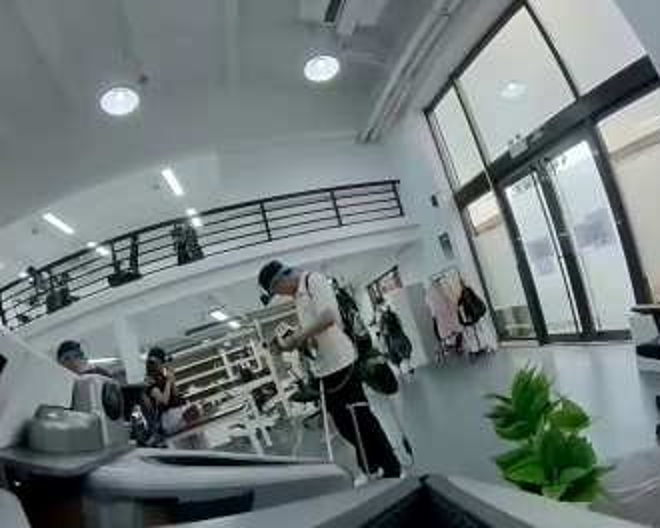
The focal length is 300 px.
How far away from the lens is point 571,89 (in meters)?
2.60

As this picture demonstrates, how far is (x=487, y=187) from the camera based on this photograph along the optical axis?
4175mm

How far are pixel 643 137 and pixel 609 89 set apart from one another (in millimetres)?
627

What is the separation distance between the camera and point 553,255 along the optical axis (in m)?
3.25

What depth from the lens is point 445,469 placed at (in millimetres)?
1671

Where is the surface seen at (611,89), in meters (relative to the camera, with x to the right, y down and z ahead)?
(2.620, -2.024, 2.135)

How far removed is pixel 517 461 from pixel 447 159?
17.949ft

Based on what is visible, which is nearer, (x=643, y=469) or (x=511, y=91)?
(x=643, y=469)

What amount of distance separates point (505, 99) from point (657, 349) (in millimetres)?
3891

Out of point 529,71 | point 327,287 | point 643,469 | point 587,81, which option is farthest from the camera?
point 529,71

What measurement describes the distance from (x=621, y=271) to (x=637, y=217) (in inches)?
25.28

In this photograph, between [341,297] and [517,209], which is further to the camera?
[517,209]

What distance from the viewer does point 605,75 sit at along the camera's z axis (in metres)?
2.18

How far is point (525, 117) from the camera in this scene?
3.33 meters

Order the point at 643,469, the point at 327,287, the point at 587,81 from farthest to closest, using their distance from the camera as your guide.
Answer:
the point at 587,81, the point at 327,287, the point at 643,469

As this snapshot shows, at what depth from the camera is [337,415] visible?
1.80 metres

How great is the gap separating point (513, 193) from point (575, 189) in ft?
3.28

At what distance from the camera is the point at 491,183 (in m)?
4.05

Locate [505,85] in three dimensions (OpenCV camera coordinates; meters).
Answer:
(2.170, -2.601, 3.552)

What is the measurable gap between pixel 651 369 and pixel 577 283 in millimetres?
1639

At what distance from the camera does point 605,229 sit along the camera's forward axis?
8.237 feet

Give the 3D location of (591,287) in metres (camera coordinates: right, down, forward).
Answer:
(3.061, 0.136, 2.745)

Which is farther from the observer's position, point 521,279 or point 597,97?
point 521,279
